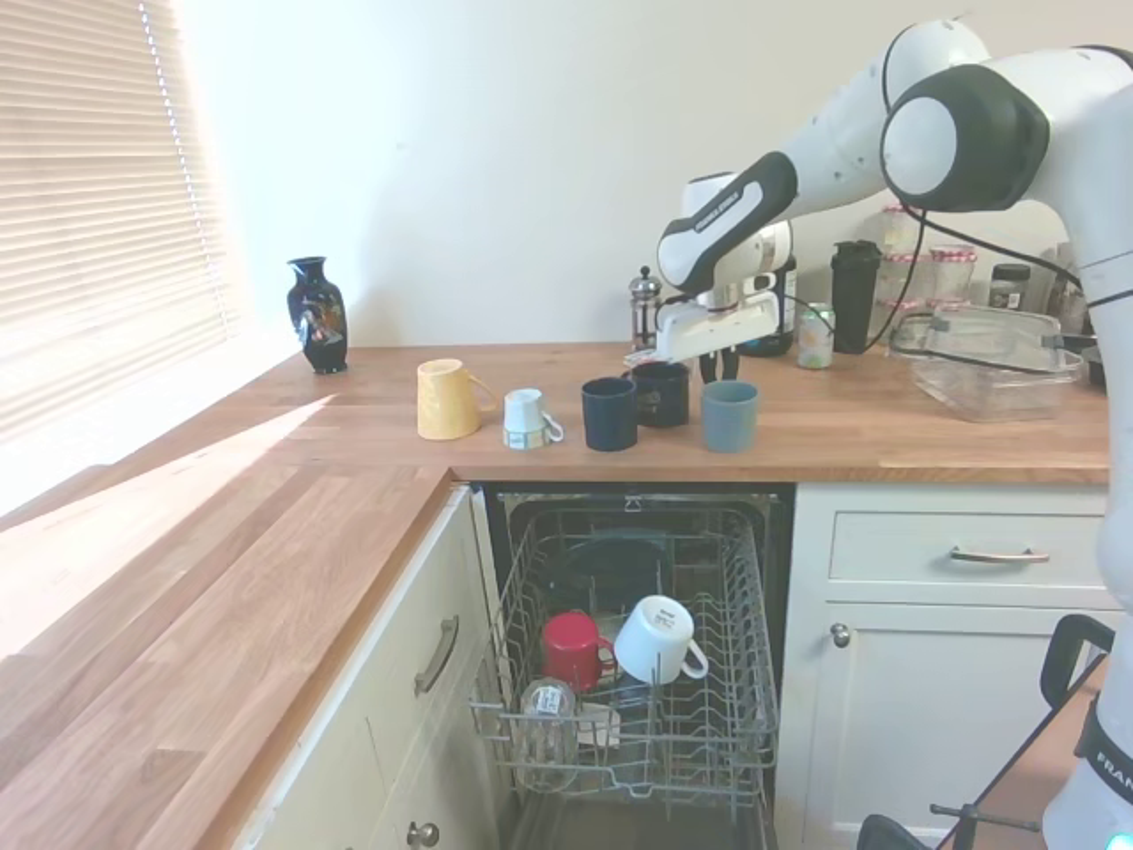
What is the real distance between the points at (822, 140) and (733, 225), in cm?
13.0
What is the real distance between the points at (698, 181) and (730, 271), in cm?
15.3
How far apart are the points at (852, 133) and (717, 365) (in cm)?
47.2
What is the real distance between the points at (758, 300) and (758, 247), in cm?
17.7
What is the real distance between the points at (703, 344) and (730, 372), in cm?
7.9
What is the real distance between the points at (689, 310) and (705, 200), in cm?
15.6
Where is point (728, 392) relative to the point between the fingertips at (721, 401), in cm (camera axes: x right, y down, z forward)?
0.8, -1.4, -1.5
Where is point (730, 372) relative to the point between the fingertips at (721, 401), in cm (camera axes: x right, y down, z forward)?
0.7, -4.3, -2.9
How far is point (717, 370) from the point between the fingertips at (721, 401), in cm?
6.1
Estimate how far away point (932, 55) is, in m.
0.581
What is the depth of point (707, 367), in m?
1.094
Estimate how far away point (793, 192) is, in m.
0.721
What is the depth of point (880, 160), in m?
0.655
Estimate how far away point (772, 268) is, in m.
0.924
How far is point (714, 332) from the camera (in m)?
1.056
